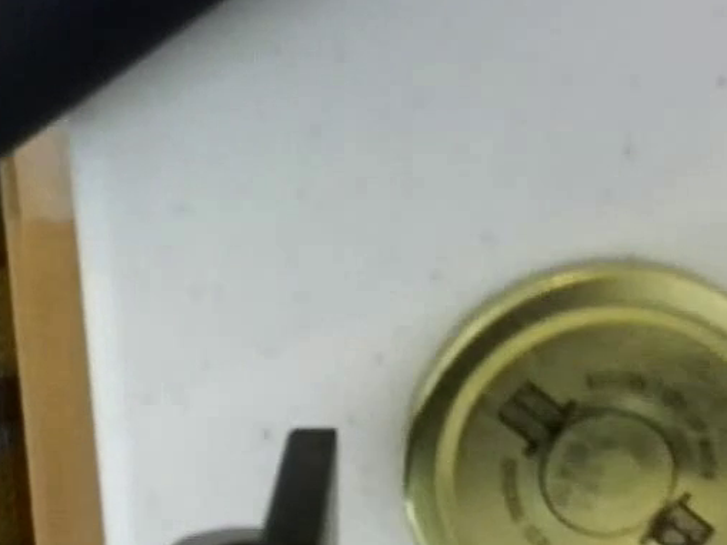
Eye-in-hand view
1. Give me the depth of the lid seen at [613, 462].
17.0 cm.
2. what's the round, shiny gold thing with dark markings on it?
looks like a metal lid
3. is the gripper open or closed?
can't tell from this view
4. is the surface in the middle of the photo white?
yes, it's a white surface with some faint specks.
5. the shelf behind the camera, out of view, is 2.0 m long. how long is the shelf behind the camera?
2.0 m
